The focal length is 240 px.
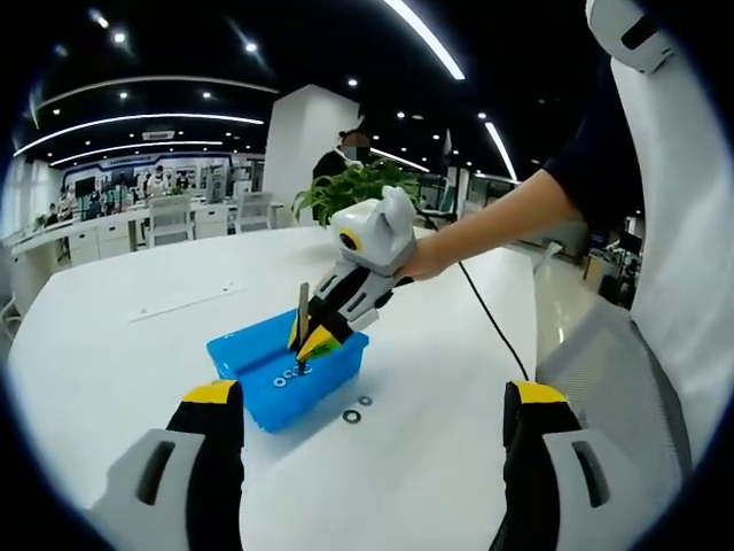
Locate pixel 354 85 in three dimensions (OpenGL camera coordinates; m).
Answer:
(-0.267, 2.968, -2.917)

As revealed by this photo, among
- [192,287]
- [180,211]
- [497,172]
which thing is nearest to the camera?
[192,287]

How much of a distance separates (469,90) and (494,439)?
12.968 feet

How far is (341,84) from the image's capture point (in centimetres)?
290.6

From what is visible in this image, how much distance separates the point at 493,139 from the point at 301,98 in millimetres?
3557

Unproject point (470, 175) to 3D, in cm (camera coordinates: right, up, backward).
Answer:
(243.4, 248.5, -525.8)

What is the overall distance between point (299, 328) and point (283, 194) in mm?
3468

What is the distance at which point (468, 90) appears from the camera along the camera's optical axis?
100.68 inches

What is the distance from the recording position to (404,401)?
0.850 ft

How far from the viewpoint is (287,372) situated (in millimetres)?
274

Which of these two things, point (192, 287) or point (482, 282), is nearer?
point (192, 287)

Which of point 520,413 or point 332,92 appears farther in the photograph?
point 332,92

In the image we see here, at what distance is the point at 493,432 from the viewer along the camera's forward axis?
20.9 cm

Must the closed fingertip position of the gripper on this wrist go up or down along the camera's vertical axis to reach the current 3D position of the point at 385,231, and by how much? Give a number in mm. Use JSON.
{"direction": "up", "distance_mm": 101}

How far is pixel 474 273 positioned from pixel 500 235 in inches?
23.79

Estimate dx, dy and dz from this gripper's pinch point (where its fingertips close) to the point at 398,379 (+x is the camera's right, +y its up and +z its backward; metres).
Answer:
(0.031, -0.078, -0.182)

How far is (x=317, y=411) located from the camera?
229 millimetres

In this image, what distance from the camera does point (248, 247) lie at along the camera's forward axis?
32.09 inches

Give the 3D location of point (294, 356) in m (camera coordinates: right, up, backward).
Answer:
(-0.108, -0.111, -0.310)

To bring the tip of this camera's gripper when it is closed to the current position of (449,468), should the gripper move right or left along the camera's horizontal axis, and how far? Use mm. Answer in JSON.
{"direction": "right", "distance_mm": 70}

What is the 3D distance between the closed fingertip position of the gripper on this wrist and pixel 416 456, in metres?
0.142

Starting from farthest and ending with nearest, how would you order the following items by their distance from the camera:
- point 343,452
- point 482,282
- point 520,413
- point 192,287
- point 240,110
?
point 240,110, point 482,282, point 192,287, point 343,452, point 520,413

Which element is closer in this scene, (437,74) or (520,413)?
(520,413)

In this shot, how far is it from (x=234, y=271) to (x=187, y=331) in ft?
0.962

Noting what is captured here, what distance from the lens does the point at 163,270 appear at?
0.504 meters

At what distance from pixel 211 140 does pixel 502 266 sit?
6199 mm

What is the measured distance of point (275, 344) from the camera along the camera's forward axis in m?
0.310
